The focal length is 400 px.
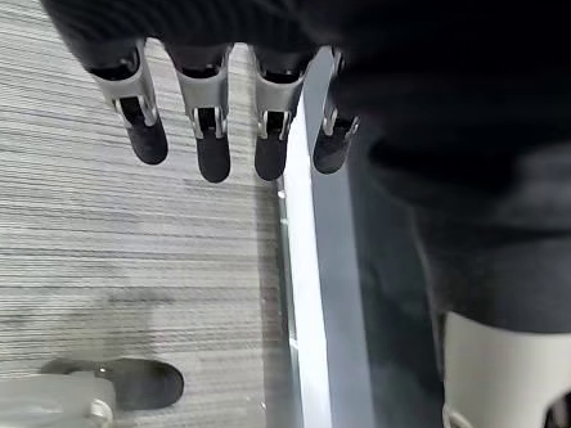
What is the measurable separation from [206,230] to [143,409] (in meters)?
0.254

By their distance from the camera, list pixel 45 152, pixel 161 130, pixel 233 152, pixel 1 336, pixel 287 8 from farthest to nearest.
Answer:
pixel 233 152, pixel 45 152, pixel 1 336, pixel 161 130, pixel 287 8

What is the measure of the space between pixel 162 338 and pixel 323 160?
0.423 m

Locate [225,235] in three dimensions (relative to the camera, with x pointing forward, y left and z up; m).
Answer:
(0.590, 0.089, -0.033)

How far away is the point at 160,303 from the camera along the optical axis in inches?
20.79

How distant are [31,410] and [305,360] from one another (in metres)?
0.298

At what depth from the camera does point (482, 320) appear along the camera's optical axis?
0.067m

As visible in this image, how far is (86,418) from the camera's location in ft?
0.804

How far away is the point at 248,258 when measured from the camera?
1.945 ft

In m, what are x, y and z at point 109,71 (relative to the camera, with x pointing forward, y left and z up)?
(0.119, 0.052, 0.042)

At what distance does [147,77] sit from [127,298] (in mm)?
445

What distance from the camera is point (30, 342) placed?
1.507 feet

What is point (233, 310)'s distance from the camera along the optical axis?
0.563 m

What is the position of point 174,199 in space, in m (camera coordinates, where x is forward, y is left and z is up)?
(0.575, 0.162, 0.020)

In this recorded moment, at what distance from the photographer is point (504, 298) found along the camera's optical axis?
0.063m

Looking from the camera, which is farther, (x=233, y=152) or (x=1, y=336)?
(x=233, y=152)

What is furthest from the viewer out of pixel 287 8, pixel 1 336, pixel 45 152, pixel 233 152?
pixel 233 152

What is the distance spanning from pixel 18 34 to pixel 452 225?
677 mm

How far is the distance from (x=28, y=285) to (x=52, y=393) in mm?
278

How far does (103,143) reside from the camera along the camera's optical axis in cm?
55.9

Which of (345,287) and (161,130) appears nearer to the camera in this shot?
(161,130)

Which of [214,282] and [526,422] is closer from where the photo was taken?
[526,422]

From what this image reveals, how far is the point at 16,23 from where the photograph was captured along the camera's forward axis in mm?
557
